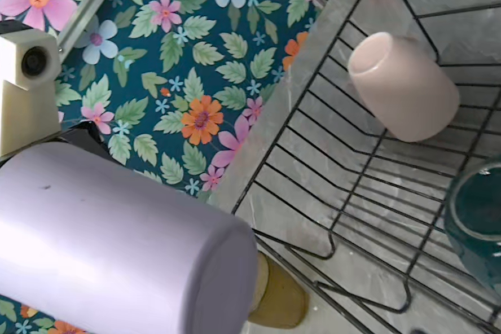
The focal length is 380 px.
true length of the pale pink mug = 0.122 meters.
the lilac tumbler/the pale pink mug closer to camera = The lilac tumbler.
